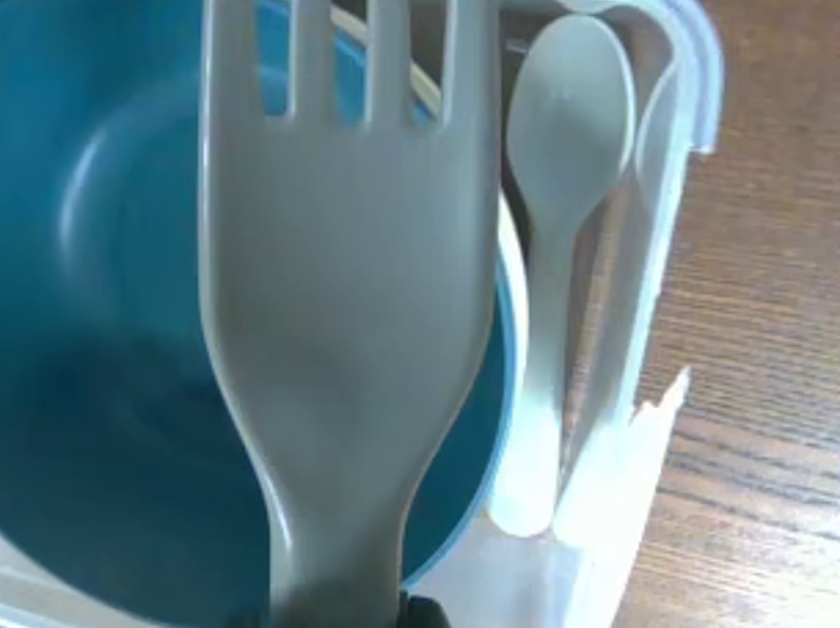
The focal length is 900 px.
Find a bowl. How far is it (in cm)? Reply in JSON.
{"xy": [37, 188], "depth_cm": 26.0}
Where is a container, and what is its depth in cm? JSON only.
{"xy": [532, 590], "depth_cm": 30.6}
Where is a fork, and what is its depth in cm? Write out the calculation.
Pixel: (348, 207)
Endpoints: (205, 329), (488, 329)
Size in the image = 488 - 205 = 283 px
Actual size: about 2.8 cm
Depth = focal length * actual size / size in the image = 900 * 2.8 / 283 = 8.9 cm
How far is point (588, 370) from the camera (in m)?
0.276
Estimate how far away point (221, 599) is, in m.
0.246
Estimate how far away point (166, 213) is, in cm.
27.3
